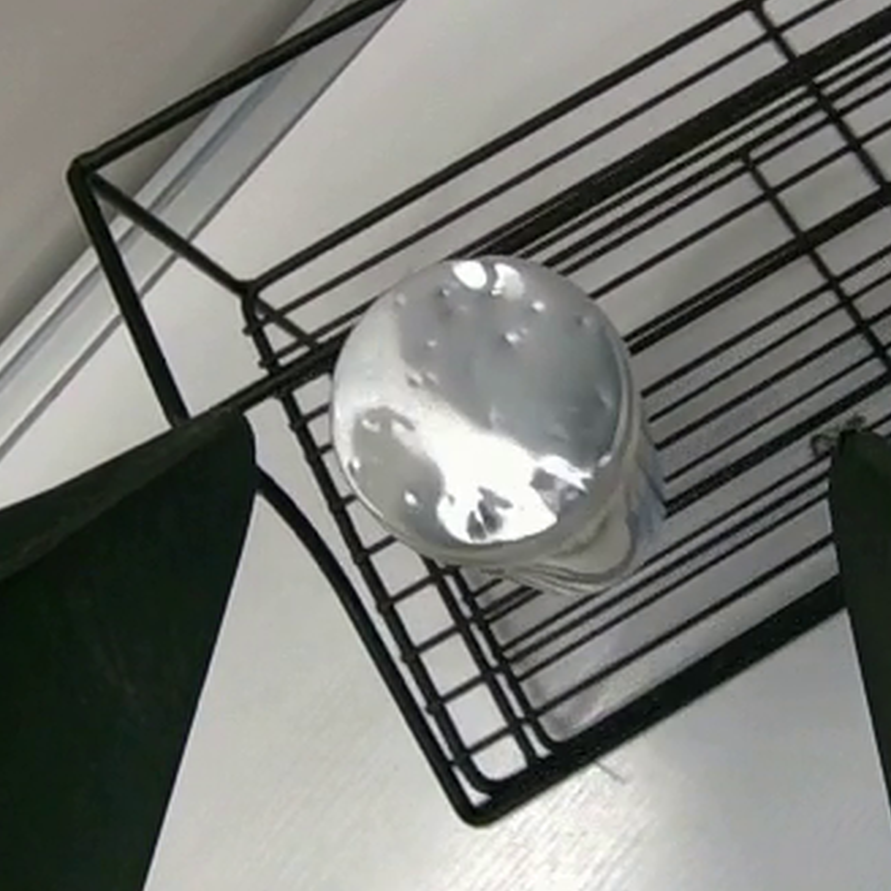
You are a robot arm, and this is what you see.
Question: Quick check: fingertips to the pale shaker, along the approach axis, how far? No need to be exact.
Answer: 0.03 m.

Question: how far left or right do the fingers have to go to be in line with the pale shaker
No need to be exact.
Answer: Left: 0.01 m.

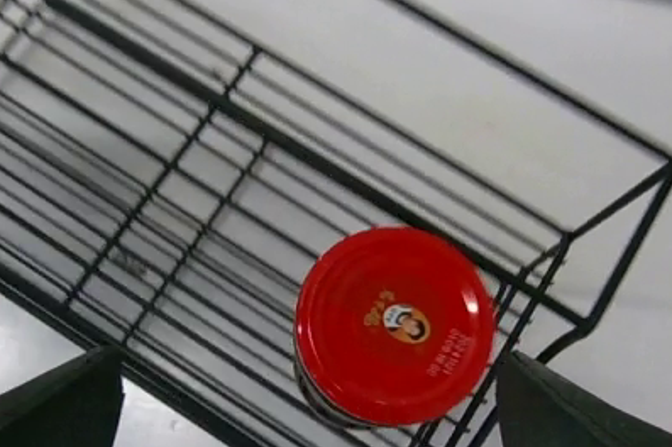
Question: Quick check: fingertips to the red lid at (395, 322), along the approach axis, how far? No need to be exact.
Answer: 0.05 m.

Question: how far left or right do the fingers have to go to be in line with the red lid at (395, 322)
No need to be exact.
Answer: Right: 0.03 m.

